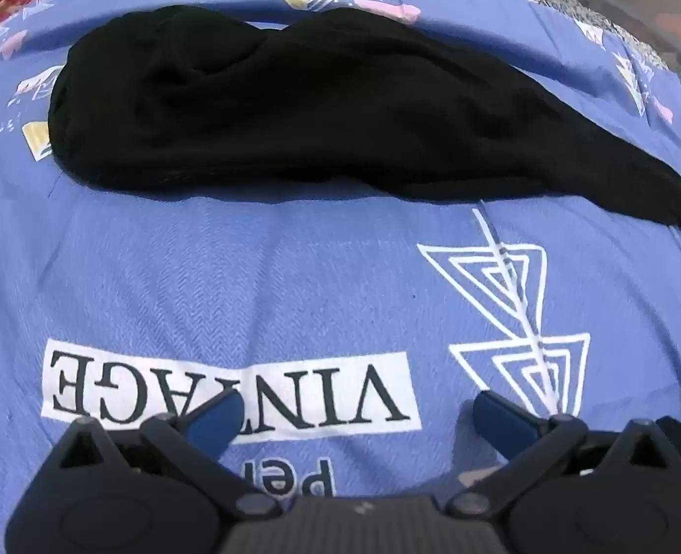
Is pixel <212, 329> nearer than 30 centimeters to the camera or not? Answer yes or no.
Yes
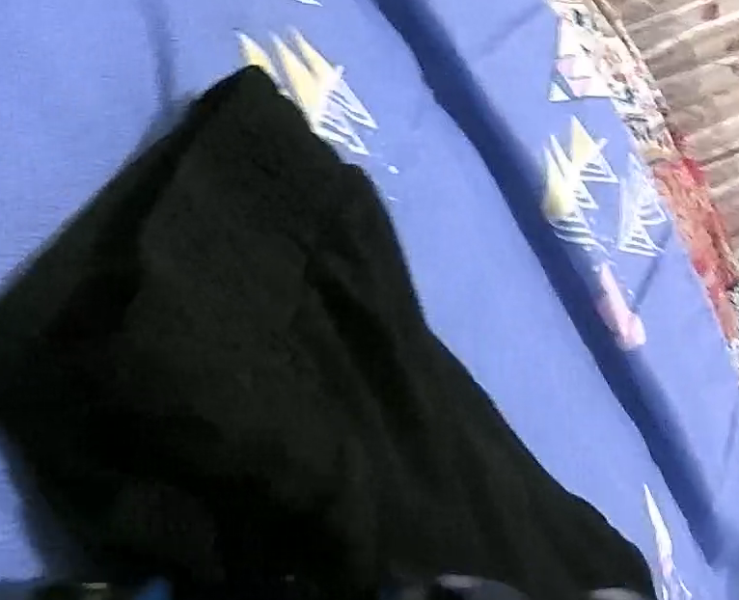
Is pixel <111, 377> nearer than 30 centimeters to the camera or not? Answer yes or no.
Yes
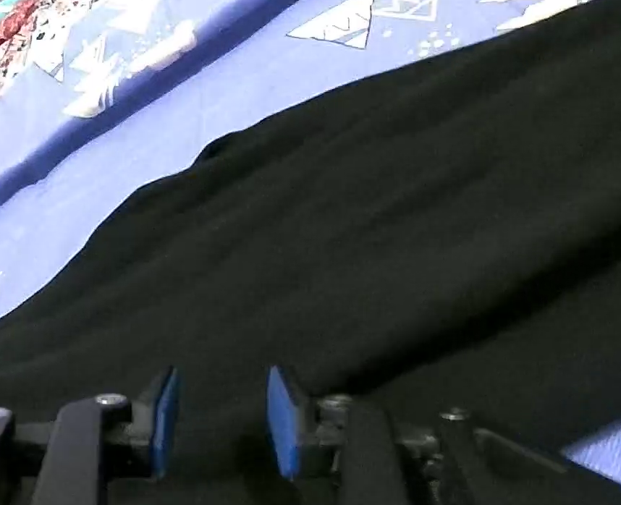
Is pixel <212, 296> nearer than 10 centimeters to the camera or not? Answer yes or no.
No
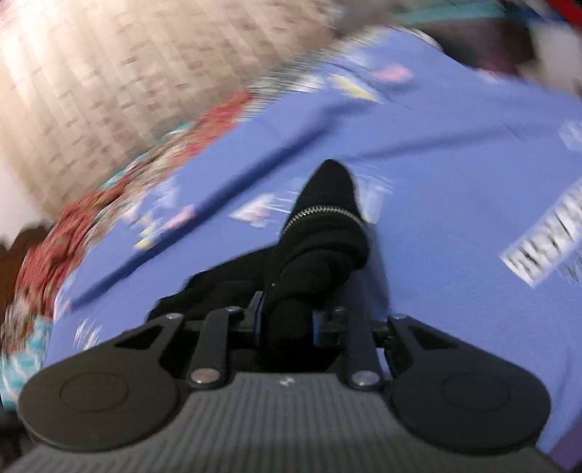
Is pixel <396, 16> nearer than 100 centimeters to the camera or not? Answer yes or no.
Yes
